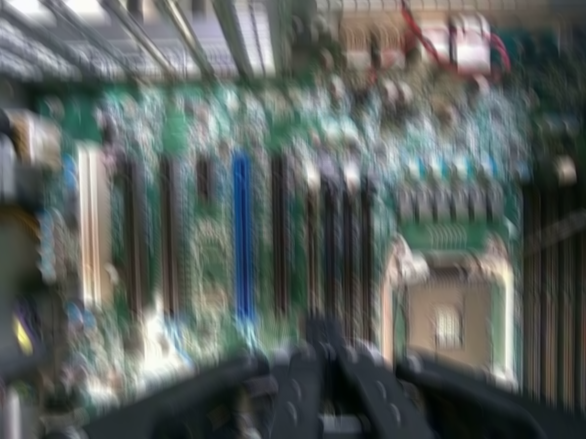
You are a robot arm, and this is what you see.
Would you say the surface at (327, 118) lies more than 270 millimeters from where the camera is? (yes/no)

No.

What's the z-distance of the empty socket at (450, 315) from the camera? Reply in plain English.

About 207 millimeters from the camera.

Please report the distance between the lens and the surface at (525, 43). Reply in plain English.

I'd say 198 millimeters.

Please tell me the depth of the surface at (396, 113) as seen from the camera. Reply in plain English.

It's 197 millimeters away.

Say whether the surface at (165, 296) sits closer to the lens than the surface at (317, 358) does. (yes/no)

No.

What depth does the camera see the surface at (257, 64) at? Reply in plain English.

About 182 millimeters.

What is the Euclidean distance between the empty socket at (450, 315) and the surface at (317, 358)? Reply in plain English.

It comes to 132 millimeters.

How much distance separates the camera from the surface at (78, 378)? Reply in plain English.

Maybe 203 millimeters.

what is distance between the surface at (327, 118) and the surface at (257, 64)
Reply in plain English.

Close to 49 millimeters.

